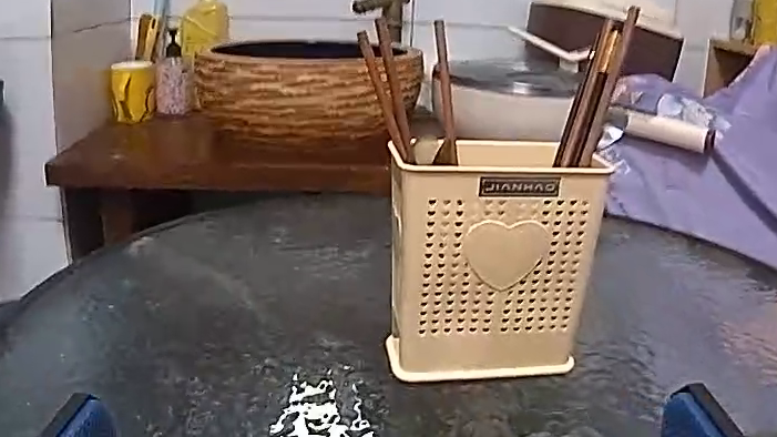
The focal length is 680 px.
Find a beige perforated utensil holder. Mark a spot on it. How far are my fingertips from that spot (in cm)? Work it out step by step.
Where the fingertips would meet: pixel (389, 376), depth ≈ 13.1 cm
Beige perforated utensil holder: pixel (497, 258), depth ≈ 43.6 cm
Ahead = object depth − fingertip depth = 43.6 − 13.1 = 30.5 cm
Right of the fingertips ≈ 6.9 cm
Down from the fingertips ≈ 0.4 cm
Total distance = √(ahead² + right² + down²) = √(30.5² + 6.9² + 0.4²) = 31.3 cm
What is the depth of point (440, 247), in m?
0.430
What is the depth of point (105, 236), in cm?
100.1
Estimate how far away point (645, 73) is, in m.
1.197
